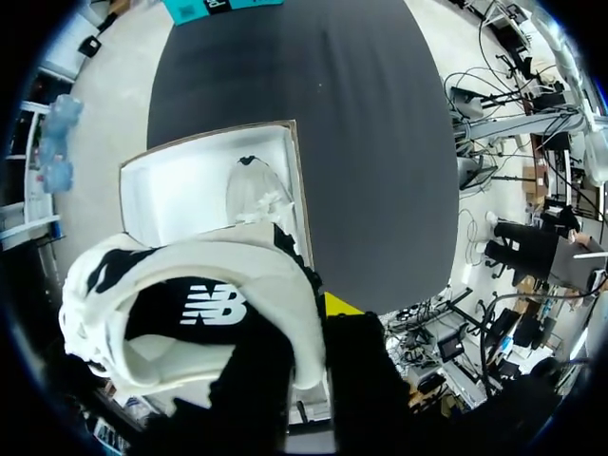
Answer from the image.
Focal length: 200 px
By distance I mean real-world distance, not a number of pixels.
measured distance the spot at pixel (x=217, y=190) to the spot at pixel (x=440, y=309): 197.3 cm.
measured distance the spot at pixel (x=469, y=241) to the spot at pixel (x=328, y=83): 185.3 cm.
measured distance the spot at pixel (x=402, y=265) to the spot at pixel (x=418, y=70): 48.9 cm.
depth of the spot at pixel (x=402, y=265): 41.0 cm.
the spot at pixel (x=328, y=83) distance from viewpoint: 31.8 cm.
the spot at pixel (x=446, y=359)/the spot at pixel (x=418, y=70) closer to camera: The spot at pixel (x=418, y=70).
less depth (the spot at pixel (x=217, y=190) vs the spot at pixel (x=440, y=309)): The spot at pixel (x=217, y=190).
